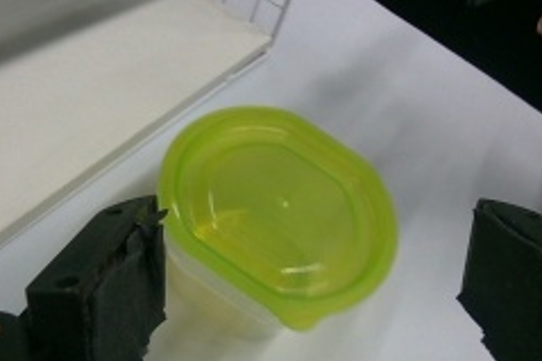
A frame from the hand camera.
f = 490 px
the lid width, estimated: 10.0 cm
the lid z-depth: 21.3 cm
